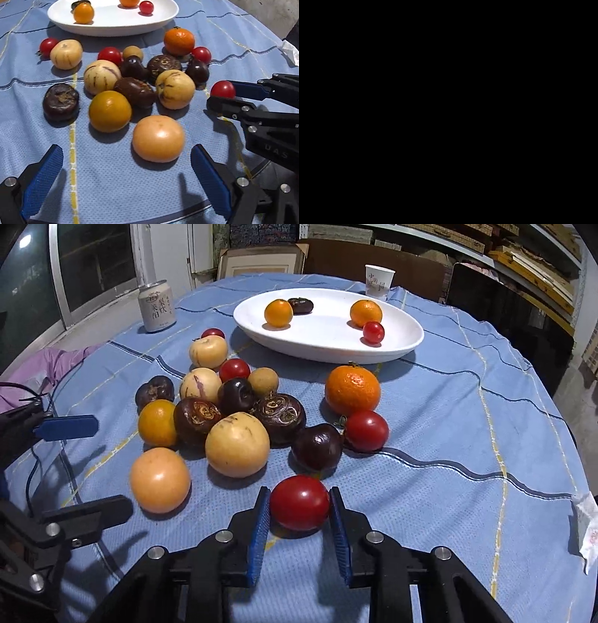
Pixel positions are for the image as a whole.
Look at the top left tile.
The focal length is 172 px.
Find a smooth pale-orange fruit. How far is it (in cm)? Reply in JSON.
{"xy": [158, 139], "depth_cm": 12.5}
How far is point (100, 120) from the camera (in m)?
0.140
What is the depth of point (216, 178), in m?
0.074
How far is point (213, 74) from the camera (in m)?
0.215
